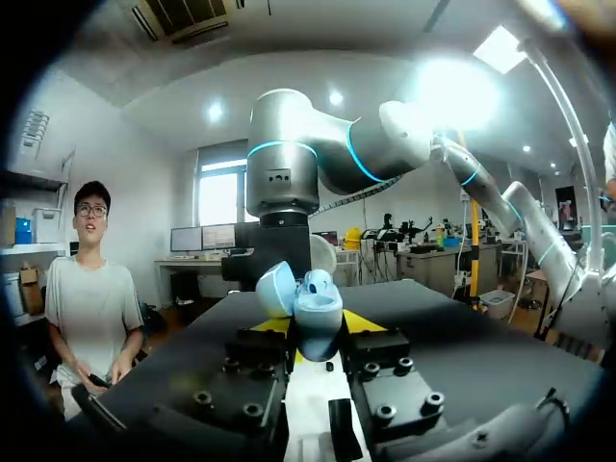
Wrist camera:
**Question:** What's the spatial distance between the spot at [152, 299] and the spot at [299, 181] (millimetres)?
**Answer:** about 2814 mm

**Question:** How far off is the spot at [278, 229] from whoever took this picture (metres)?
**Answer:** about 0.225 m

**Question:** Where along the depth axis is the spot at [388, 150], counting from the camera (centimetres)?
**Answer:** about 23.2 cm

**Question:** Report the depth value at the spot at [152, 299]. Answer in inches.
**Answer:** about 73.7 in

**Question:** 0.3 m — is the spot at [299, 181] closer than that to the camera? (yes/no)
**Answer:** yes

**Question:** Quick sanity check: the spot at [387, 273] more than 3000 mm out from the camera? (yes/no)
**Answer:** no

